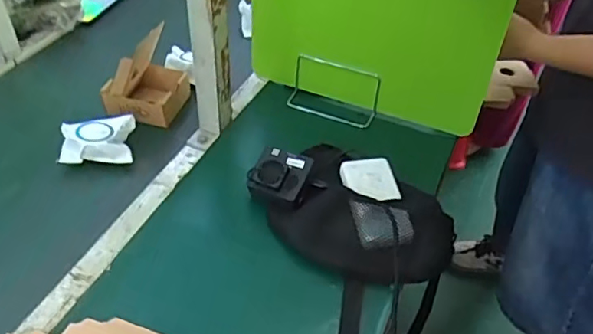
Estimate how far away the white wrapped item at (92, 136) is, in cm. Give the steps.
Opposite edges: (60, 128), (135, 128)
Actual span ≈ 12.0 cm
Apparent span = 135 - 60 = 75 px
Focal length ≈ 560 px
Depth = focal length · actual span / apparent span = 560 · 12.0 / 75 = 89.6 cm
